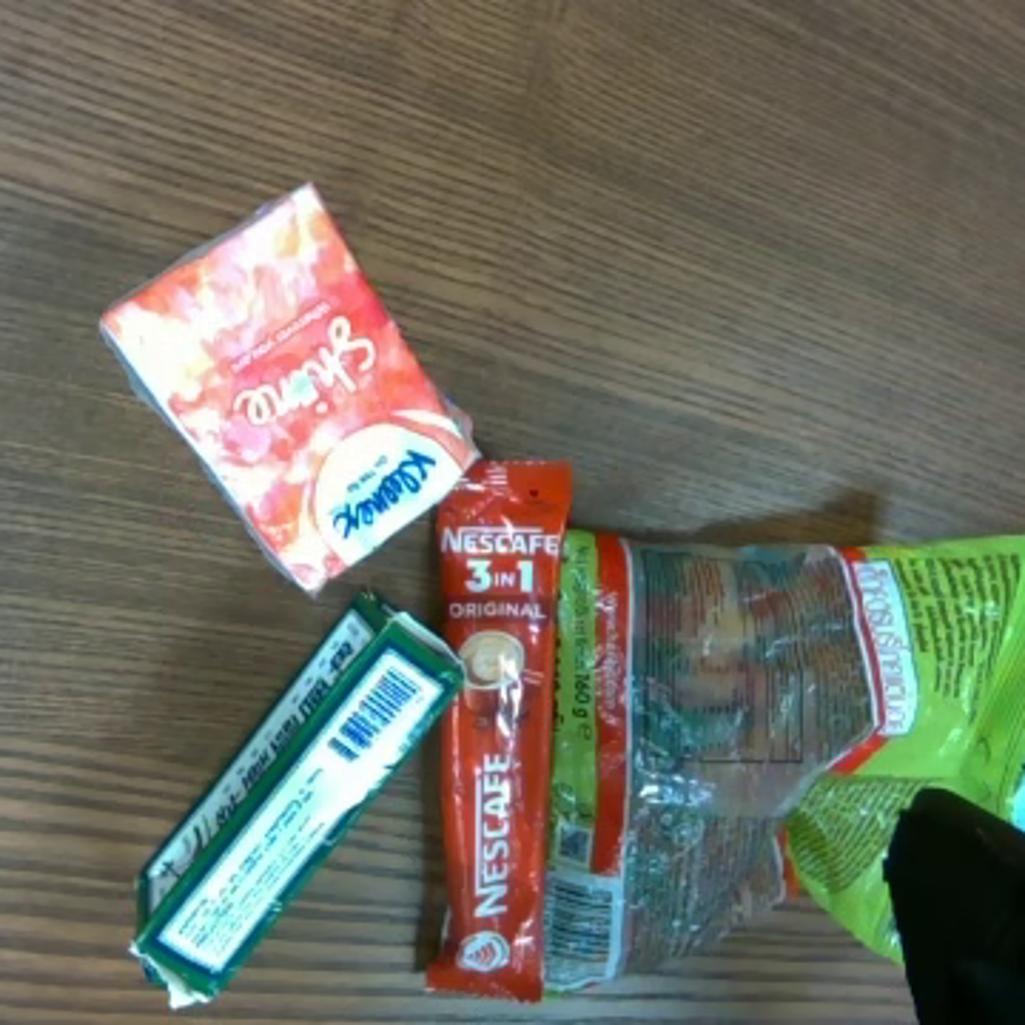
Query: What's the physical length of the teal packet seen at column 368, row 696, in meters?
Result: About 0.100 m
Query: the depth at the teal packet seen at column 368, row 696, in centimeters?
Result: About 21.0 cm
